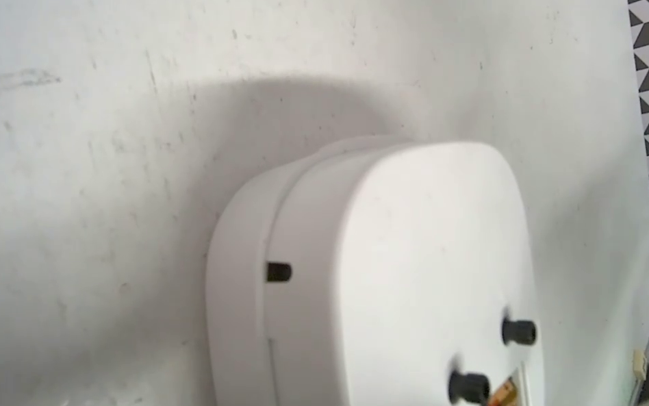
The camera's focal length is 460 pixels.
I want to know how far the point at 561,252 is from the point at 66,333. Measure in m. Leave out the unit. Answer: 0.276
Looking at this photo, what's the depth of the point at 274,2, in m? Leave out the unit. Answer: 0.118
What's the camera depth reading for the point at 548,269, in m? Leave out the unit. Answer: 0.266
